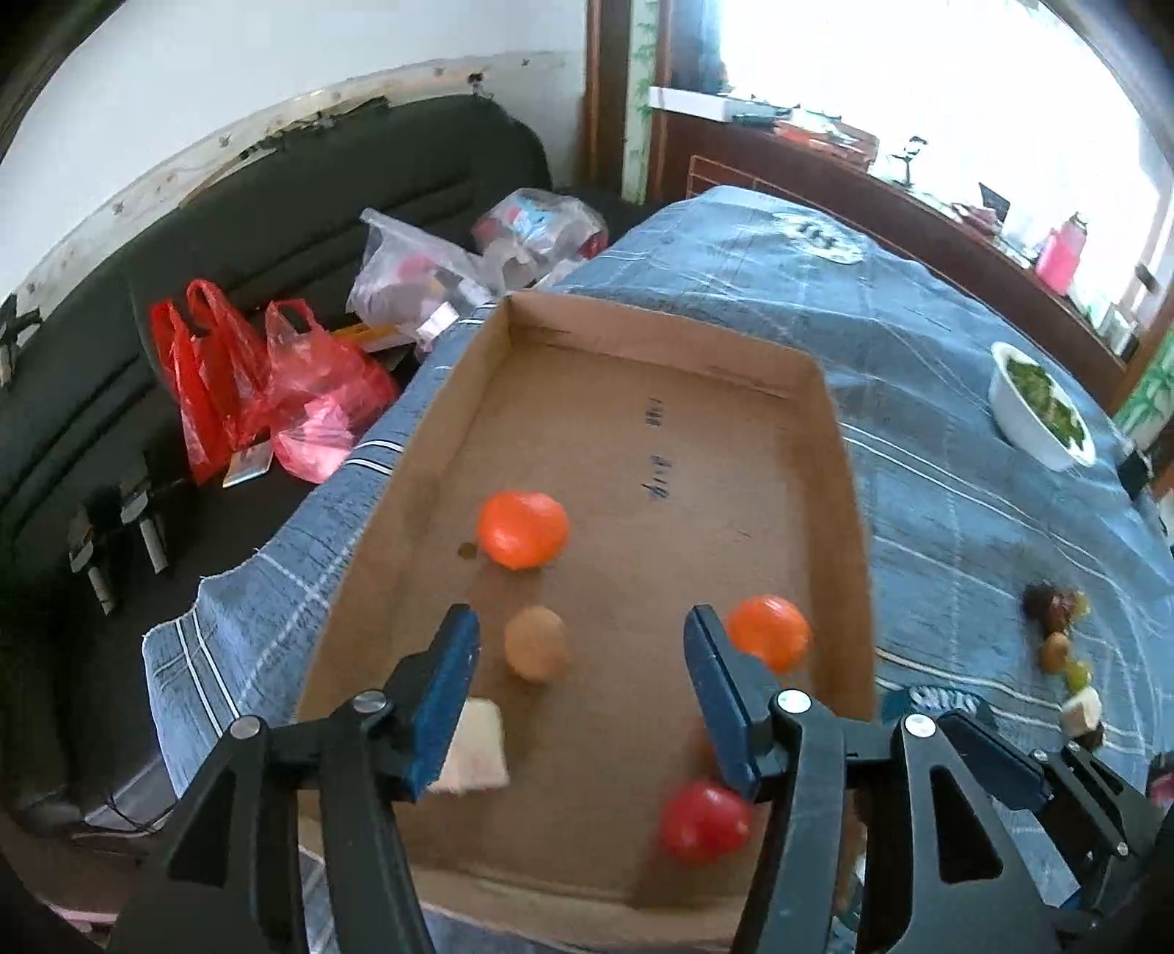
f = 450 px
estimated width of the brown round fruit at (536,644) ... 2.3cm
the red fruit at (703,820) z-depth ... 12.0cm
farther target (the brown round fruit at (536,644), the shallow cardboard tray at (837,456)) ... the shallow cardboard tray
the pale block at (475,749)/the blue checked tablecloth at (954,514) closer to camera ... the pale block
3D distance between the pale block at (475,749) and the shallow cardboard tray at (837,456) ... 21.7cm
